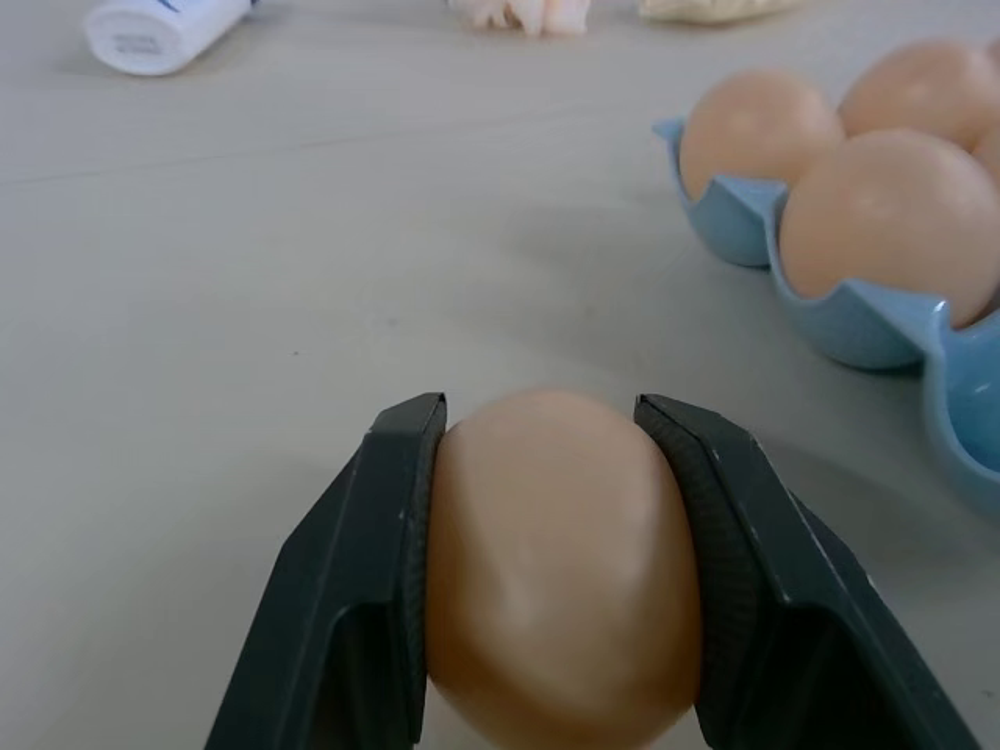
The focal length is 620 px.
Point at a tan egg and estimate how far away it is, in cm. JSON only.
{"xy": [564, 608], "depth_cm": 6.6}
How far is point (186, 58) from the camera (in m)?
0.269
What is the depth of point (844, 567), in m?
0.062
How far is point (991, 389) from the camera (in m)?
0.109
